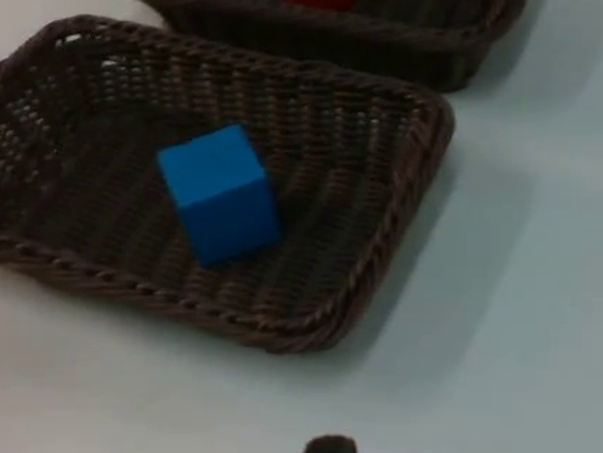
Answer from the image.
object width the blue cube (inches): 1.9
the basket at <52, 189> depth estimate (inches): 21.4
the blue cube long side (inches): 2.7
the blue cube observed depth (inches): 18.6
